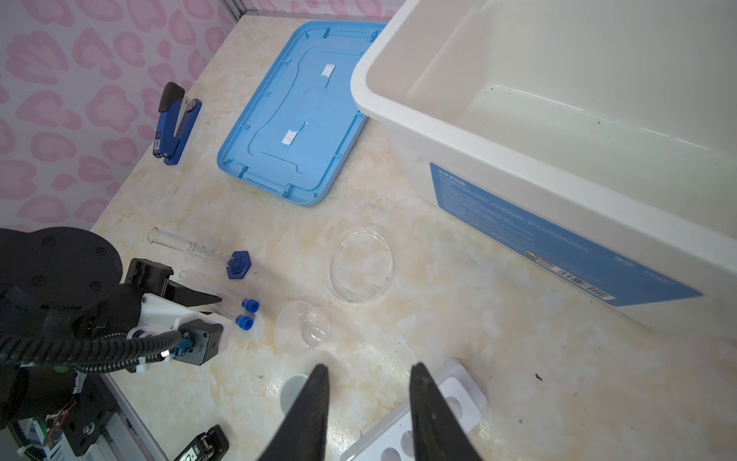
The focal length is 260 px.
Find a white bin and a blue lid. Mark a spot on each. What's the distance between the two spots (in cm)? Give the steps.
White bin: pixel (564, 106), depth ≈ 31.7 cm
Blue lid: pixel (288, 145), depth ≈ 43.6 cm
Difference in the image plane ≈ 37.5 cm
Depth difference = 43.6 − 31.7 = 11.9 cm
Distance = √(difference in the image plane² + depth difference²) = √(37.5² + 11.9²) = 39.3 cm
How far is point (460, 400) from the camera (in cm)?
21.6
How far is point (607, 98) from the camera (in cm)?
28.3
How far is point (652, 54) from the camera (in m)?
0.23
